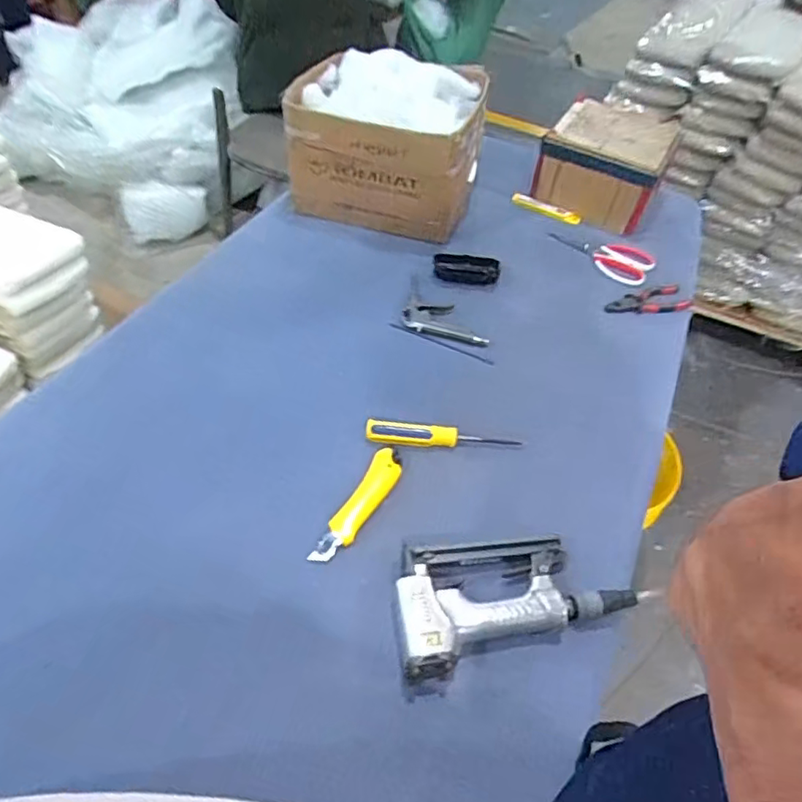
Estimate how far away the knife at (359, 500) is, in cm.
66.4
